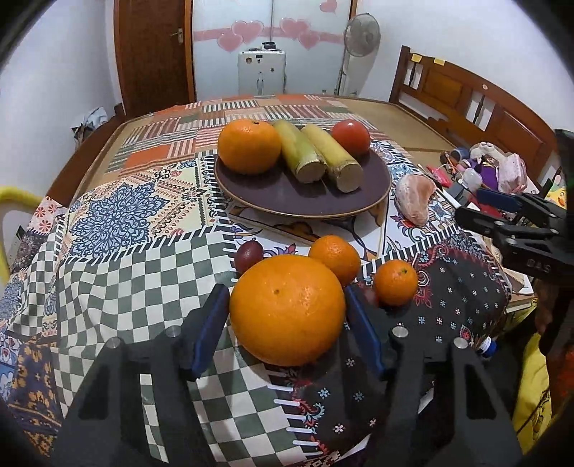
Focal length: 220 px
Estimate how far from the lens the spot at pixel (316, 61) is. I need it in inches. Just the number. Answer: 65.3
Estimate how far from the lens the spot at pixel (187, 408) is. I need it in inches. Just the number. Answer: 1.6
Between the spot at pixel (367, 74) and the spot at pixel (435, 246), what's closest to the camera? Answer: spot at pixel (435, 246)
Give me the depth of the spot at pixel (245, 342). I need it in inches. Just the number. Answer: 3.8
